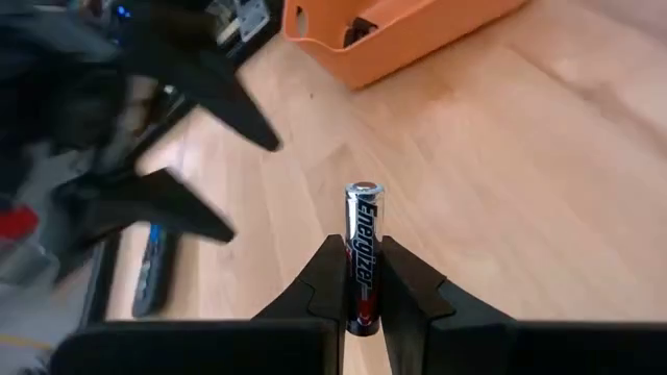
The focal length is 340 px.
### How far is the orange tray near (417, 31) from the surface at (568, 327)?
[a] 14 centimetres
[b] 26 centimetres
[c] 8 centimetres
[b] 26 centimetres

### Looking at this photo, would you say the orange tray near (417, 31) is nearer to the camera than the surface at (245, 244)?
[a] Yes
[b] No
[a] Yes

### Please report the distance between the lens and the surface at (58, 102).
[a] 16 centimetres
[b] 26 centimetres
[a] 16 centimetres

### Of the surface at (63, 63) and the surface at (593, 134), which sits deeper in the scene?
[a] the surface at (63, 63)
[b] the surface at (593, 134)
[b] the surface at (593, 134)

